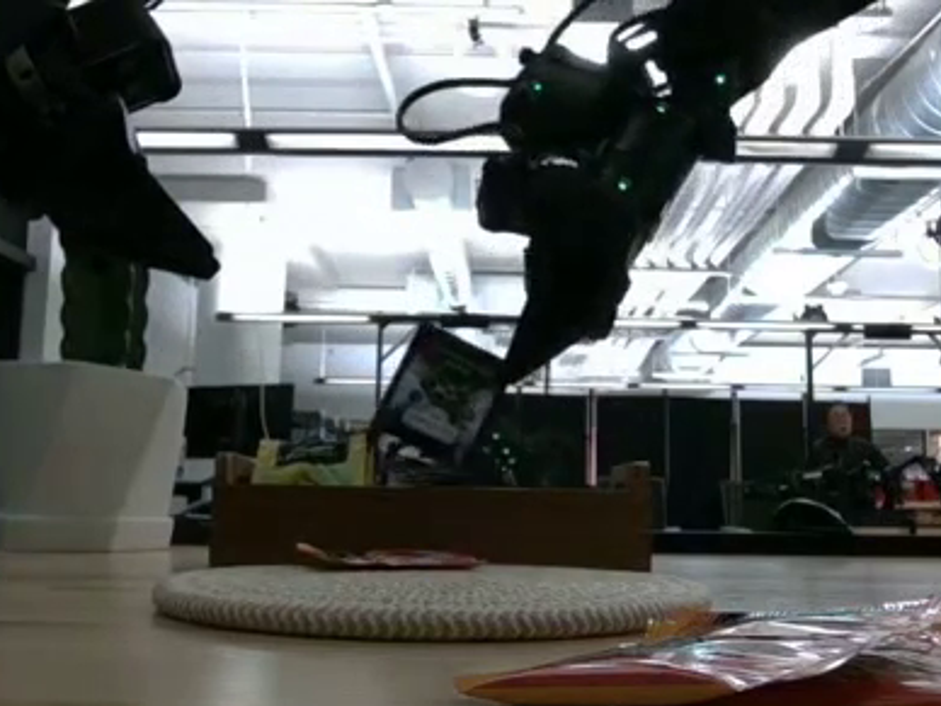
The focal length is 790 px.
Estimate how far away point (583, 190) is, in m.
0.418
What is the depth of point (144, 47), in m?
0.394
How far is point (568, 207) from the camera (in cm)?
41.6
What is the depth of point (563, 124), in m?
0.520
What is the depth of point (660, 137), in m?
0.493
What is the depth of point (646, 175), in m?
0.490
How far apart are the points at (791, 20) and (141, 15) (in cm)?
36.6
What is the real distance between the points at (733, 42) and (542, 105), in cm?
12.4
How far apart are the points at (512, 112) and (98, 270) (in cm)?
28.1
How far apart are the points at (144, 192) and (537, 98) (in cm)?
26.8
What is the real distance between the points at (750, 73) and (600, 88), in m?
0.097
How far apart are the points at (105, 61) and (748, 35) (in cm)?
35.8
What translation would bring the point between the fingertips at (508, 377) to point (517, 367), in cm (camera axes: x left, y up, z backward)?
-0.6, 0.6, 0.5
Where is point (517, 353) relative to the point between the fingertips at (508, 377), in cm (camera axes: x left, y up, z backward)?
-0.6, 1.5, 0.6
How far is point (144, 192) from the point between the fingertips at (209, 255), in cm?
4.0
